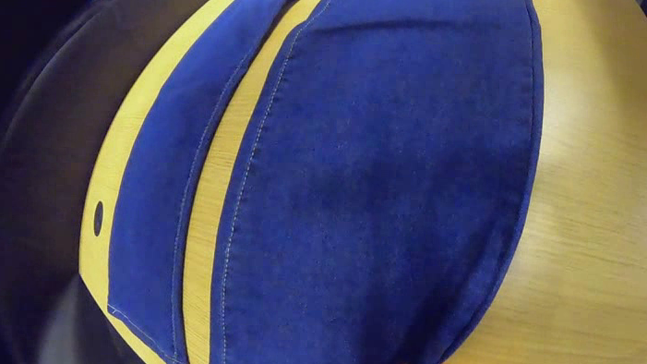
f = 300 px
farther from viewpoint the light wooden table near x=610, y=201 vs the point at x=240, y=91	The point at x=240, y=91
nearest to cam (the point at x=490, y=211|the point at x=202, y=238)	The point at x=490, y=211
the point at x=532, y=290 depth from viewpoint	3.9 inches
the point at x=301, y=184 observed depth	6.5 inches
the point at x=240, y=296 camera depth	6.6 inches
